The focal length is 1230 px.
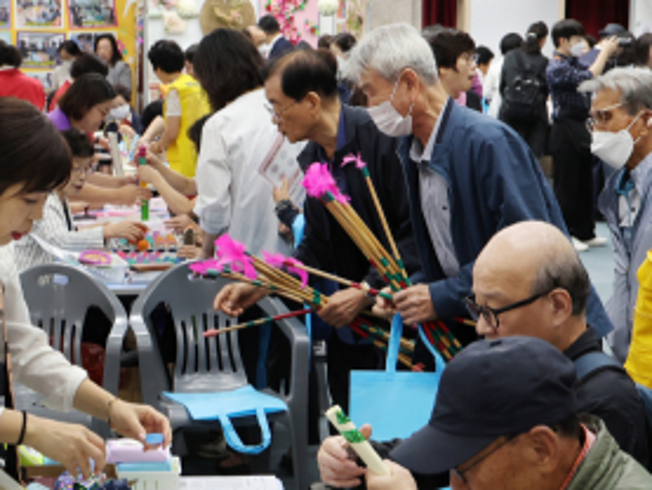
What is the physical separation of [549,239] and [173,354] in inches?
103

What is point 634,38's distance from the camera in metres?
9.51

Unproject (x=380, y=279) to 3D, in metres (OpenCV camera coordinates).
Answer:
(0.15, 0.10, 3.55)

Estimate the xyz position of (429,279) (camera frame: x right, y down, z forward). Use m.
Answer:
(0.29, 0.10, 3.46)

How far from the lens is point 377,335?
133 inches

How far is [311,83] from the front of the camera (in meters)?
3.76

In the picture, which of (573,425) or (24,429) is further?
(24,429)

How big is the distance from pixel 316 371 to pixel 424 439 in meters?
3.05

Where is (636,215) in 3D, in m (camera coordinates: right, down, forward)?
(0.93, -0.09, 3.82)

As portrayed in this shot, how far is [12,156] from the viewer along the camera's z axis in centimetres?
225

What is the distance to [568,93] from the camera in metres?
9.04

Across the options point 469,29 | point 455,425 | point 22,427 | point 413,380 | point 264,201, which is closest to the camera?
point 455,425

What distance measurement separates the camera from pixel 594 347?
2297mm

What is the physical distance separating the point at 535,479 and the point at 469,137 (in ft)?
5.34

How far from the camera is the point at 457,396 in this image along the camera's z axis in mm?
1598

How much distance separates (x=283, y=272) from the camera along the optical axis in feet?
11.0

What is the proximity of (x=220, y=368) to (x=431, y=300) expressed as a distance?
1591 millimetres

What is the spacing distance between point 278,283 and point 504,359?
67.8 inches

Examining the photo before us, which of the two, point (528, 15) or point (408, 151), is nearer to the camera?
point (408, 151)

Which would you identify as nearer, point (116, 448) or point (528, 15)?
point (116, 448)

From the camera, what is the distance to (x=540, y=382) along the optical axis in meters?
1.59

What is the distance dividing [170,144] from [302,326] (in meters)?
2.79

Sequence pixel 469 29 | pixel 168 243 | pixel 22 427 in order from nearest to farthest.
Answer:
pixel 22 427 < pixel 168 243 < pixel 469 29
